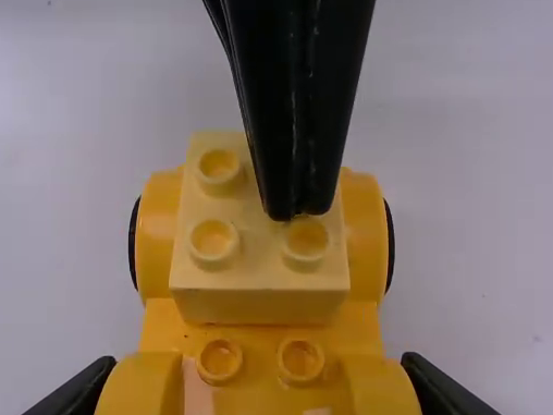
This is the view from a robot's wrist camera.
The gripper tips — how far from the pale yellow brick @ column 258, row 281? [centimeters]
2.8 centimeters

